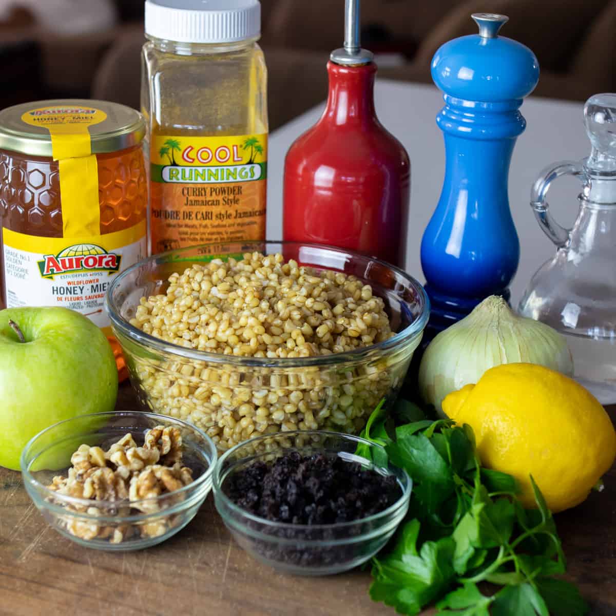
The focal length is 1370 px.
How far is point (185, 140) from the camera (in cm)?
83.7
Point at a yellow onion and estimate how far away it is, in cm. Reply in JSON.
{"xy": [487, 349], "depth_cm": 77.8}
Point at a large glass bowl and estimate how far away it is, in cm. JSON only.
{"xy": [267, 379], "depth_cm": 72.7}
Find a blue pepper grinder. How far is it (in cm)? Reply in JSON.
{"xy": [475, 170], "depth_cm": 82.2}
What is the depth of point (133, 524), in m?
0.68
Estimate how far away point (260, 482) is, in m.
0.69
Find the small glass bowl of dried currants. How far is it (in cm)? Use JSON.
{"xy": [310, 500], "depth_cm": 67.3}
